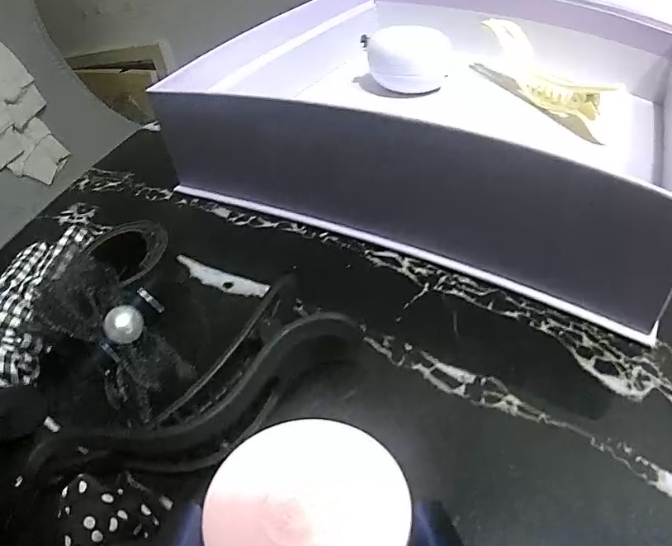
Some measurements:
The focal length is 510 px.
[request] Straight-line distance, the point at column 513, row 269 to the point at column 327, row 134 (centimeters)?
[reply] Approximately 8.0 centimeters.
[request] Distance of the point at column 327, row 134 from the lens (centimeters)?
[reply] That's 17.7 centimeters.
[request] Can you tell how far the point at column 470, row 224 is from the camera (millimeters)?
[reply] I'd say 170 millimeters.
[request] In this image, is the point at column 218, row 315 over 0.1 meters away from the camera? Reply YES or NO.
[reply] YES
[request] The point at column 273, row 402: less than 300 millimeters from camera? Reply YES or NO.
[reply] YES
